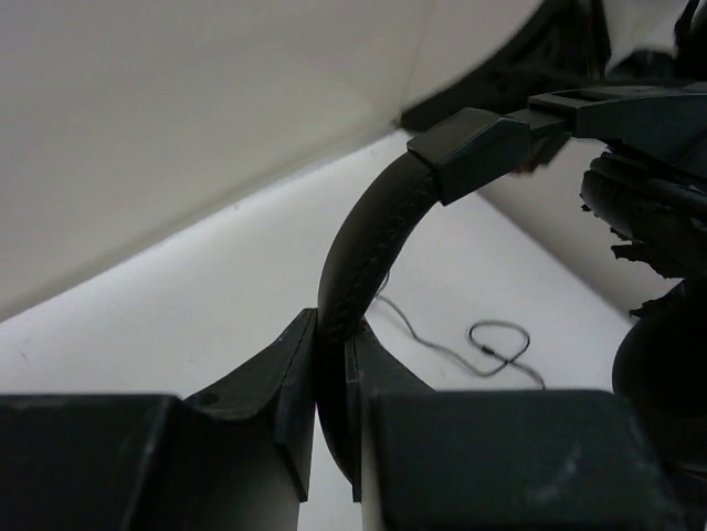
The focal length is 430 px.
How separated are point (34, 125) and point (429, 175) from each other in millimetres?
518

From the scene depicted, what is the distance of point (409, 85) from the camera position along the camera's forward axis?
3.012ft

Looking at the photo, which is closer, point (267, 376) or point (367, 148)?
point (267, 376)

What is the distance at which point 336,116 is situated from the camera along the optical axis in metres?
0.816

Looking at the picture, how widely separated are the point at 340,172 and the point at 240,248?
0.909 ft

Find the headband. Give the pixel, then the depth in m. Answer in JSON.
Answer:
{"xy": [365, 238], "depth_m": 0.106}

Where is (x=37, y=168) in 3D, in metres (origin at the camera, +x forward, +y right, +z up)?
(0.485, -0.362, 0.117)

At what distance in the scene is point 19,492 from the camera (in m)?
0.029

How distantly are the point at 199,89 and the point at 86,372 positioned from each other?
408 millimetres

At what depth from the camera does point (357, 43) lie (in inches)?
28.02

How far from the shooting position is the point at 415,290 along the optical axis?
2.479ft

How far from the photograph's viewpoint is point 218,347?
2.076ft

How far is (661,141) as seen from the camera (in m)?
0.116

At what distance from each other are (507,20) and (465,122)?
77.7 cm

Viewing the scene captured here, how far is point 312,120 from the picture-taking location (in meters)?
0.770

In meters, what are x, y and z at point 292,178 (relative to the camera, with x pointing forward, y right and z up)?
(0.848, -0.126, 0.182)

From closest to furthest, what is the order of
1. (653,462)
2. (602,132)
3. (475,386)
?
(653,462), (602,132), (475,386)

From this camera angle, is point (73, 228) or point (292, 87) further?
point (292, 87)
